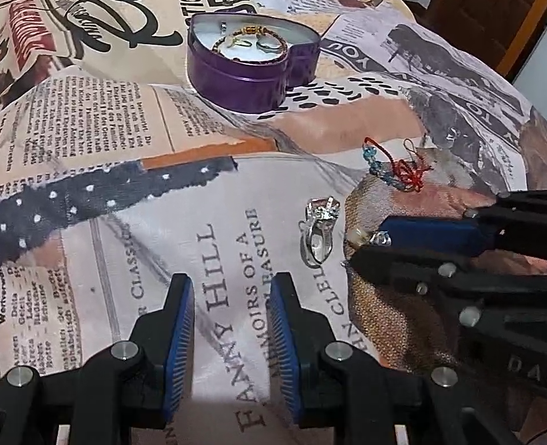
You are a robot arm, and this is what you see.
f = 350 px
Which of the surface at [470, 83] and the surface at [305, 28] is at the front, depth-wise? The surface at [305, 28].
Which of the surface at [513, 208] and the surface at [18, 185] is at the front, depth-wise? The surface at [18, 185].
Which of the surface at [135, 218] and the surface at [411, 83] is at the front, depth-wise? The surface at [135, 218].
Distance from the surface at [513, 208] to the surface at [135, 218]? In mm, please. Approximately 179 mm.
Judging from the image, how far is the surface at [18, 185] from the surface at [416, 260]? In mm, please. Approximately 170 mm.
